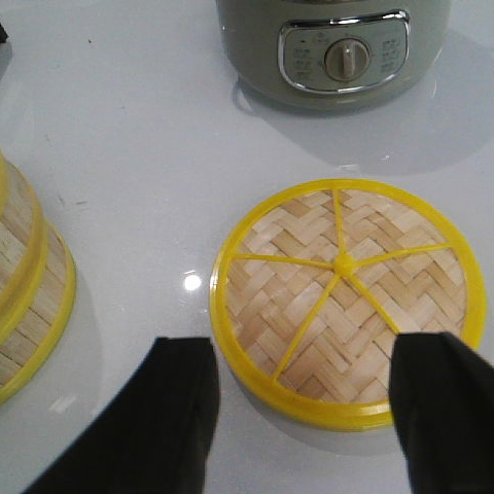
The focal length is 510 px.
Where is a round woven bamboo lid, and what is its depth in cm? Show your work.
Position in the image: (339, 267)
Edges: (246, 384), (437, 211)
Size in the image = sqrt((437 - 246)^2 + (384 - 211)^2) = 258 px
Physical size ≈ 21.7 cm
Distance from the camera = focal length * physical size / size in the image = 510 * 21.7 / 258 = 42.9 cm
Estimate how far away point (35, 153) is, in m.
0.545
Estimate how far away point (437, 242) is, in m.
0.421
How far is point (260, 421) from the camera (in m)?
0.374
